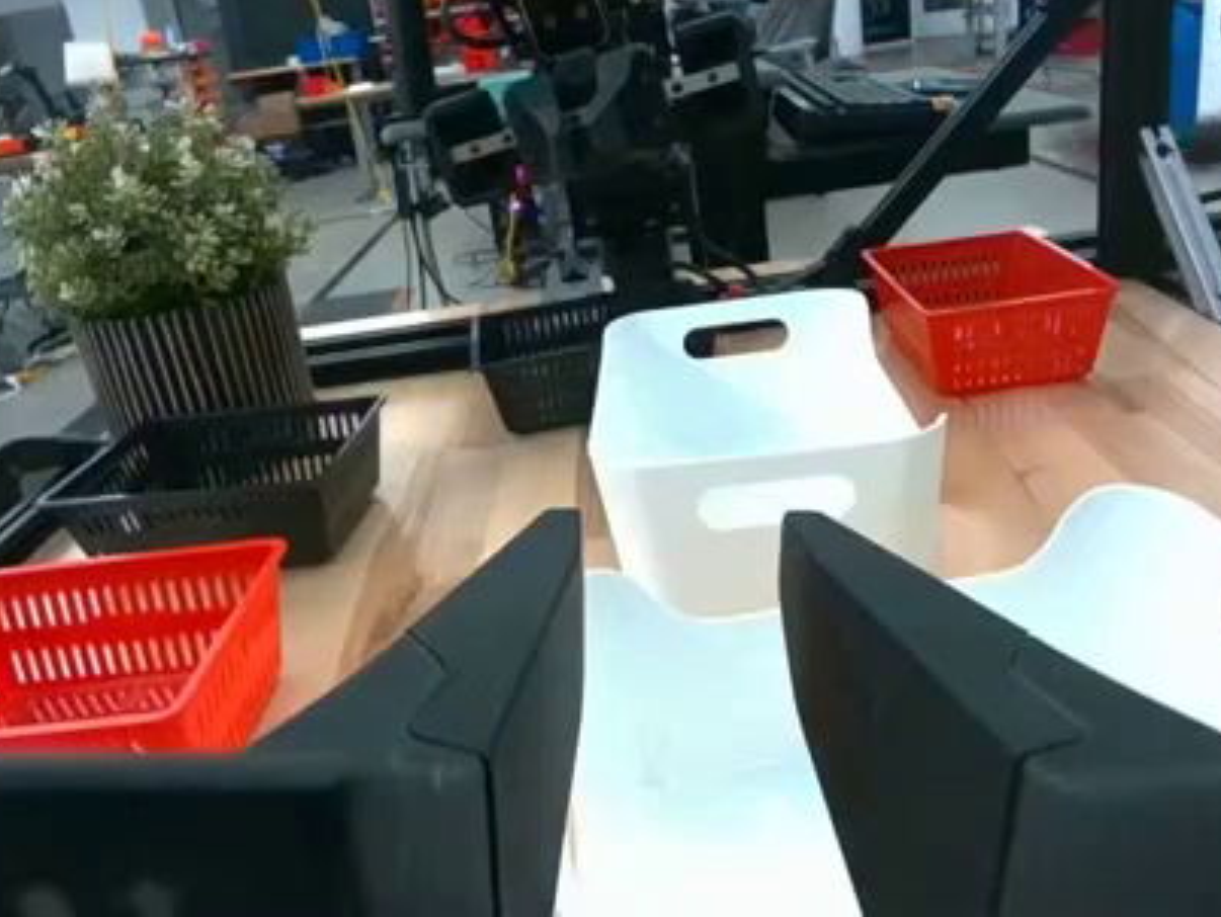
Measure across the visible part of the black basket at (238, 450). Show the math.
Actual span ≈ 18.1 cm
Opposite edges: (51, 512), (377, 476)
Span in pixels = √((377 - 51)² + (512 - 476)²) = 328 px
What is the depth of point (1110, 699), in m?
0.064
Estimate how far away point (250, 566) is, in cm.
46.9
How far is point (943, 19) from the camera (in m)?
3.871
